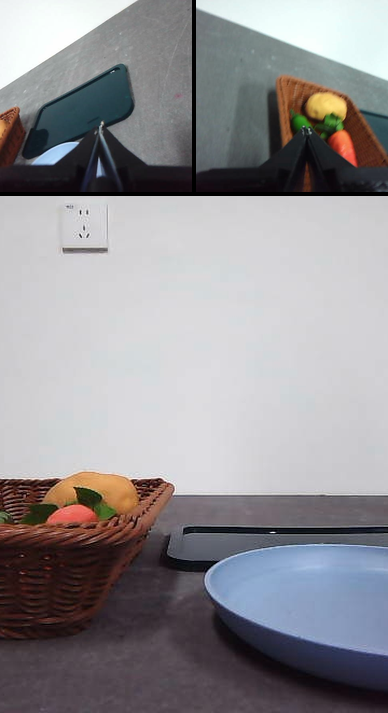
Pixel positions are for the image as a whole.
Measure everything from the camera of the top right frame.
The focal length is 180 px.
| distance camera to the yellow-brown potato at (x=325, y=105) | 14 in |
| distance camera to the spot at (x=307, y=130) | 5 in |
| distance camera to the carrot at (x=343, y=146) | 12 in |
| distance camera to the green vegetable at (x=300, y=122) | 13 in |
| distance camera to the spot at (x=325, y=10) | 28 in |
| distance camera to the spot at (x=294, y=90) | 16 in |
